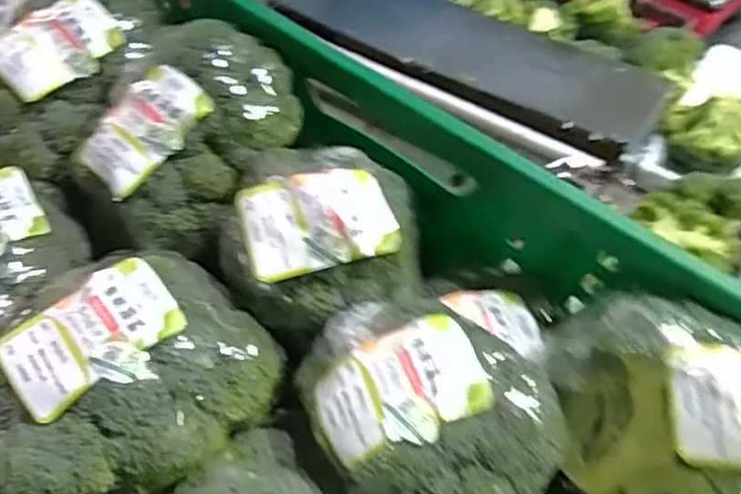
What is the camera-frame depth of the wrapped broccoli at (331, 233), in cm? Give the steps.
Edge pixels: (216, 248), (418, 248)
Physical span across the view ≈ 11.1 cm
Span in the image = 418 - 216 = 202 px
Focal length ≈ 690 px
Distance from the camera = focal length * physical span / span in the image = 690 * 11.1 / 202 = 37.9 cm
